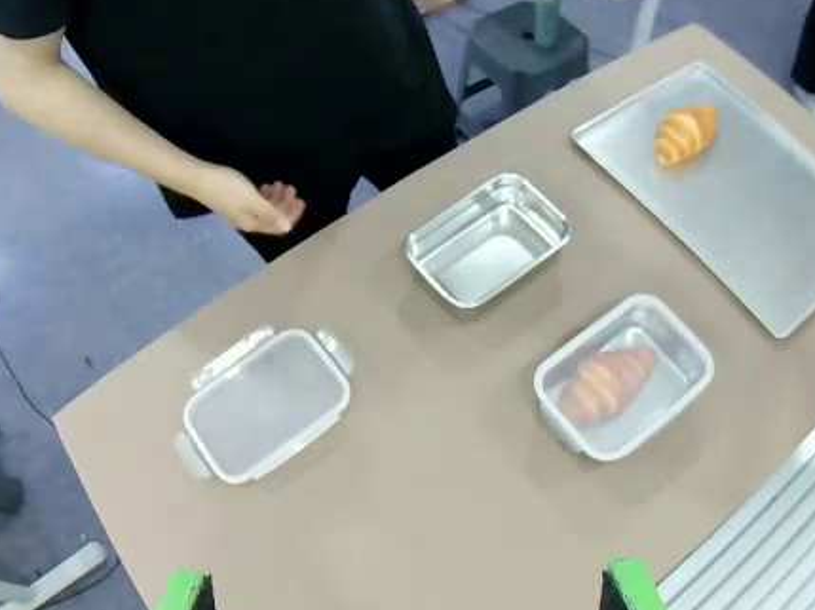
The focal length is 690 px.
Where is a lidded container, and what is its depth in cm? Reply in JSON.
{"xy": [624, 381], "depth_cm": 78.0}
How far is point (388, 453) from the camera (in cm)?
77.6
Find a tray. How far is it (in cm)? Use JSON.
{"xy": [753, 192], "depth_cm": 87.5}
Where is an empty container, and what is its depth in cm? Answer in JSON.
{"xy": [487, 240], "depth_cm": 87.1}
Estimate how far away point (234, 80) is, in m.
0.726
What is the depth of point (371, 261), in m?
0.867
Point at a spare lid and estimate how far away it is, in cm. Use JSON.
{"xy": [263, 403], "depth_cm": 80.0}
